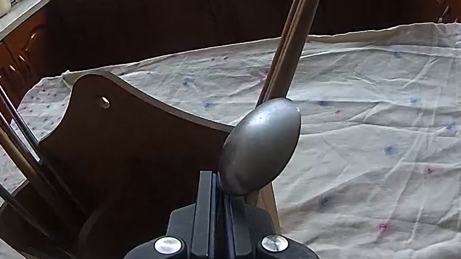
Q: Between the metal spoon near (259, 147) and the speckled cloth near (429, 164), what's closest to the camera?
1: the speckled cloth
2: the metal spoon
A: 2
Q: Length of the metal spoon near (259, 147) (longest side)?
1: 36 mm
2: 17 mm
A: 1
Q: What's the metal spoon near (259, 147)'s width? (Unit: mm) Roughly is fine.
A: 21 mm.
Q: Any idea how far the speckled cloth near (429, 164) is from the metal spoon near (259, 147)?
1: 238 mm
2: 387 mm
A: 1
